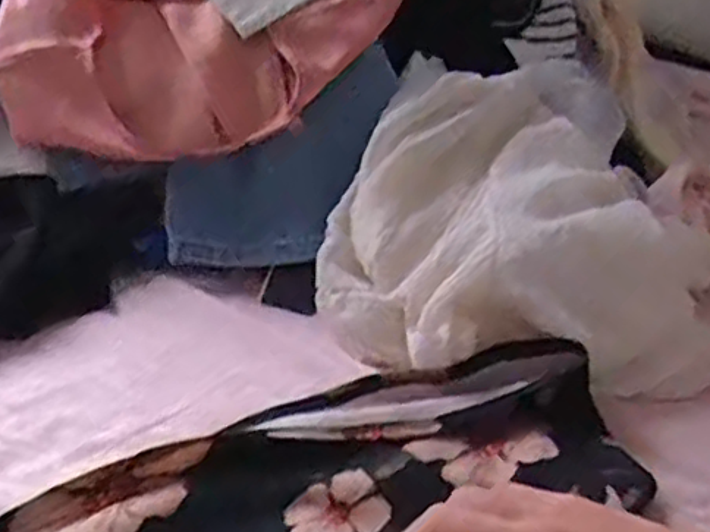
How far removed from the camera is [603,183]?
2.334ft

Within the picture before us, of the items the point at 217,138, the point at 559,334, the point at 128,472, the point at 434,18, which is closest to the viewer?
the point at 128,472

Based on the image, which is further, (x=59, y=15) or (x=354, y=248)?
(x=59, y=15)

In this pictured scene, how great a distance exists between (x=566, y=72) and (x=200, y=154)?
0.362 m

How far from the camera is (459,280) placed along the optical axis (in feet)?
2.014

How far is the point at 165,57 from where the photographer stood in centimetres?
74.9

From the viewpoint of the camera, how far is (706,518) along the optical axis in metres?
0.507

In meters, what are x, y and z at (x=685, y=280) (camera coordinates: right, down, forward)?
(0.269, 0.012, 0.695)

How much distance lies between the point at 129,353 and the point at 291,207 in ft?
0.576

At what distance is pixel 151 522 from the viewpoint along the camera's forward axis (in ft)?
1.538

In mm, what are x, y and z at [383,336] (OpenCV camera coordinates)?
(21, 51, 633)

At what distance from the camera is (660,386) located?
0.608 meters

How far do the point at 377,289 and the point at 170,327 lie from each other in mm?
160

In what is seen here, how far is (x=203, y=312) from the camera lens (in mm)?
685

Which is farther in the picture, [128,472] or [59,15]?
[59,15]

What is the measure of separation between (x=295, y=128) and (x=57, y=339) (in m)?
0.249

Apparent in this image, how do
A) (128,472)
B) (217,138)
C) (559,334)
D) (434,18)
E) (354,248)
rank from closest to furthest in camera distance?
(128,472)
(559,334)
(354,248)
(217,138)
(434,18)

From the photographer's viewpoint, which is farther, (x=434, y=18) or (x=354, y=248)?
(x=434, y=18)

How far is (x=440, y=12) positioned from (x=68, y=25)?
1.167 feet

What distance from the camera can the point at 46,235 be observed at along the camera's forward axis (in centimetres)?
70.7

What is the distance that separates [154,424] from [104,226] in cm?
21.3

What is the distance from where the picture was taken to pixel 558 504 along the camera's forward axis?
0.408 metres

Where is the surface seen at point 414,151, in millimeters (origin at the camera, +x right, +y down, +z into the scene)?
(49, -95, 719)
